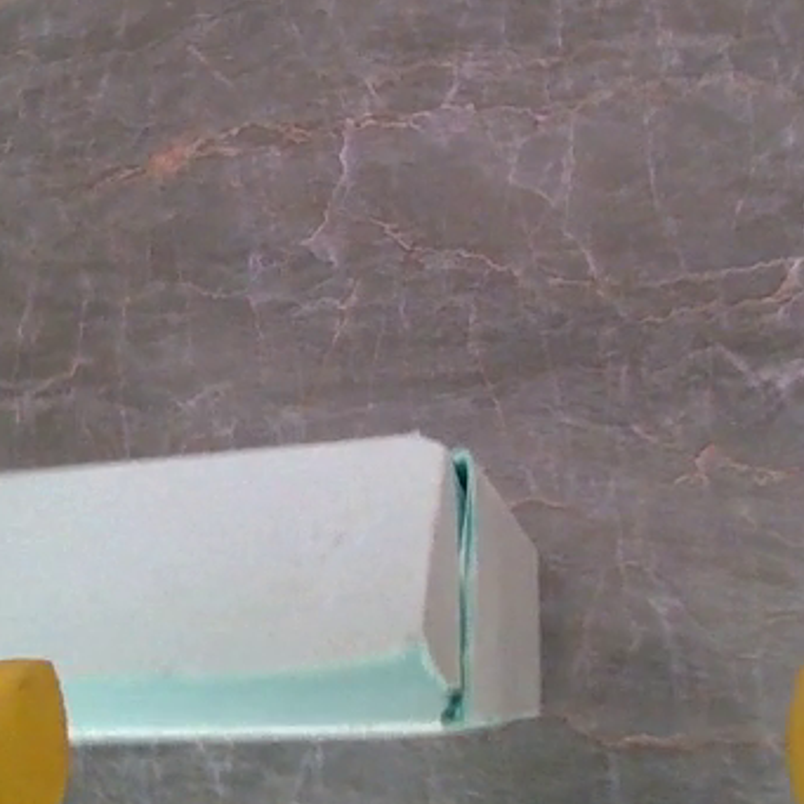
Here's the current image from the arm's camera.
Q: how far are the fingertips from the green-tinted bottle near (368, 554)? I can't answer that: there isn't a green-tinted bottle in the photo.
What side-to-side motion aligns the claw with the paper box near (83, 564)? Left 52 mm.
